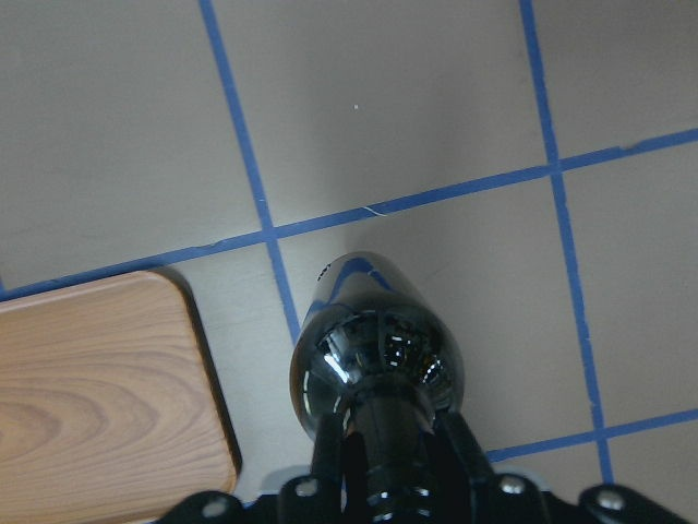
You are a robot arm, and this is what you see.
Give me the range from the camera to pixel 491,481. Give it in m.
Approx. 0.116 m
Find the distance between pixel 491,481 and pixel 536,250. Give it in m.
Approx. 0.346 m
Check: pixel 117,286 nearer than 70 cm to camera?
Yes
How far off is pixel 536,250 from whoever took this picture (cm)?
Approx. 43.3 cm
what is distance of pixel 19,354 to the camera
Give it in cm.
Approx. 45.6 cm
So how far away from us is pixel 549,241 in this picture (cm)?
Approx. 43.2 cm
